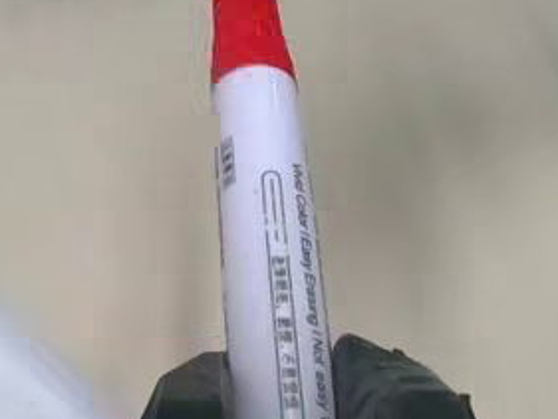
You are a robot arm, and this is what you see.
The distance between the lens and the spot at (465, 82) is 0.37 m.
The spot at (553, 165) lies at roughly 0.32 m from the camera.
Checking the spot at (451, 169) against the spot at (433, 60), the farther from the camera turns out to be the spot at (433, 60).
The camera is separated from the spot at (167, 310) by 0.27 m.
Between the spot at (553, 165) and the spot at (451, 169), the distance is 0.04 m.
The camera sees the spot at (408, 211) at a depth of 0.30 m.
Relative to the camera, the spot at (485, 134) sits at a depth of 0.34 m.
